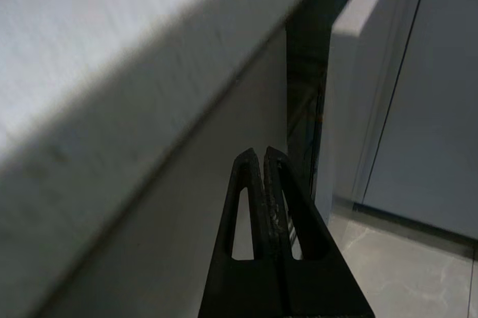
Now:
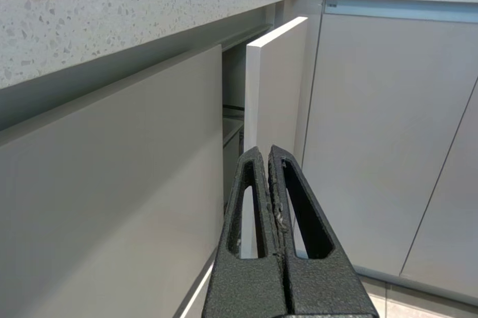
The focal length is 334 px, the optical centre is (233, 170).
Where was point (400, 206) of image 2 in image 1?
out of view
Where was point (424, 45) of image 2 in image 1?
out of view
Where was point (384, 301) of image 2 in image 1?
[470, 264]
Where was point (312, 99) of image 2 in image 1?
[411, 37]
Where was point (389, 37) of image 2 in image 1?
out of view
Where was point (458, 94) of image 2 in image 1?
out of view
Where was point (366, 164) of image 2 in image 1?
out of view
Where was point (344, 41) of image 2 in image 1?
out of view
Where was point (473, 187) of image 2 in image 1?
out of view
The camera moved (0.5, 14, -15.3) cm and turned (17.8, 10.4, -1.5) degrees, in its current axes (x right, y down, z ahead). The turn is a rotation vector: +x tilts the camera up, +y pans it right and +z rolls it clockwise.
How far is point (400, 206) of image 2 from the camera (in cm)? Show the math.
In image 1: out of view, so can't triangulate
Depth by eye ≈ 85.2 cm
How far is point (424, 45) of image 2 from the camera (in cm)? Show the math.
In image 1: out of view, so can't triangulate
Depth by eye ≈ 64.0 cm
